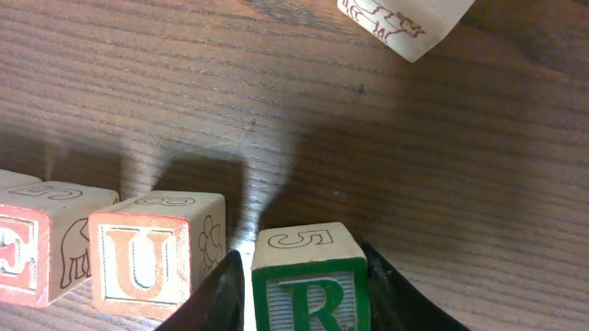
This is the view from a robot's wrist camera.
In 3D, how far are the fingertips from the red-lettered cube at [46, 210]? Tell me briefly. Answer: The distance from the fingertips to the red-lettered cube at [46, 210] is 75 millimeters.
